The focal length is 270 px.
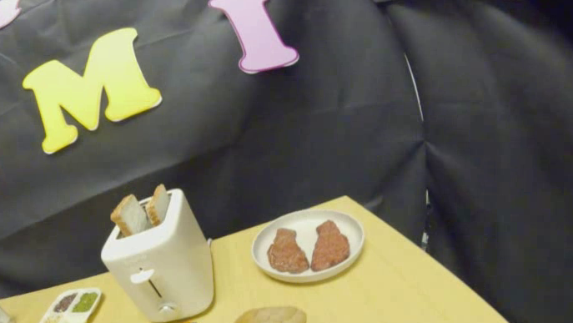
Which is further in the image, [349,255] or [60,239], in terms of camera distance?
[60,239]

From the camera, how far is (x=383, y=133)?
2.615ft

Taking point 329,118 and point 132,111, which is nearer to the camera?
point 132,111

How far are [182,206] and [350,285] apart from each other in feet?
0.969

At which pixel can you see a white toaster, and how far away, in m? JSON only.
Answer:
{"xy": [160, 261], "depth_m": 0.289}

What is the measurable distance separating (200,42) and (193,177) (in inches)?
16.25

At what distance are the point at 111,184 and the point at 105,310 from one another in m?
0.358

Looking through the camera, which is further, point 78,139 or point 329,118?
point 329,118

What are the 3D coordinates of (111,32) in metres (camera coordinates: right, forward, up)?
(-0.429, 0.537, 0.443)

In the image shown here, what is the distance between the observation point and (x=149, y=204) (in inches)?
14.05

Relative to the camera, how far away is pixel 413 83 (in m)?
0.805

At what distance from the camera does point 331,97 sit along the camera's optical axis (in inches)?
28.94

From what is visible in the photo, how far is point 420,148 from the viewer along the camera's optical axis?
843 millimetres

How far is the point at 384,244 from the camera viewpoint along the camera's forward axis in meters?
0.413

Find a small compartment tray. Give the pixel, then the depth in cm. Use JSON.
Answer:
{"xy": [71, 312], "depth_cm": 31.3}

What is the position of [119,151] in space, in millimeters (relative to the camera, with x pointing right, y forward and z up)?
(-405, 571, 48)

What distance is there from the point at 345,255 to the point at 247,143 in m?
0.408

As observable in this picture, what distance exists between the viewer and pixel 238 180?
0.680 meters

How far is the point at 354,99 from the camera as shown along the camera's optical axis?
75.6 cm
